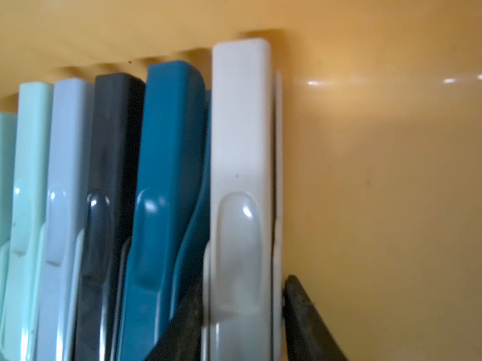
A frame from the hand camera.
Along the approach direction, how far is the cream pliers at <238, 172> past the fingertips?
about 6 millimeters
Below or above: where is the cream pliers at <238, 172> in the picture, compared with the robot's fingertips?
above
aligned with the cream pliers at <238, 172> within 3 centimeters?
nope
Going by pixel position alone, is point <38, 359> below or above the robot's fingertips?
below
